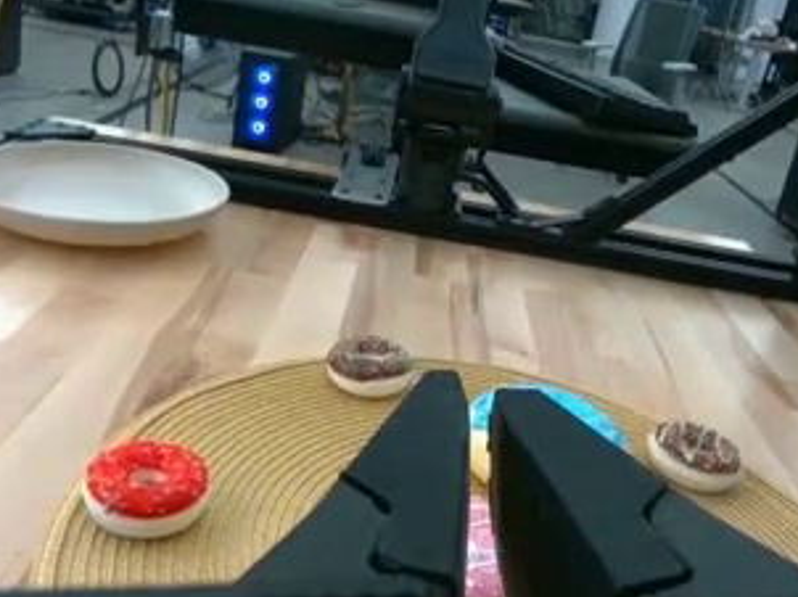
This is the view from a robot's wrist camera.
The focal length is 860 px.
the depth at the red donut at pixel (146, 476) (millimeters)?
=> approximately 335 mm
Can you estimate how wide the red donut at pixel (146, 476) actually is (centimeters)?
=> approximately 4.6 cm
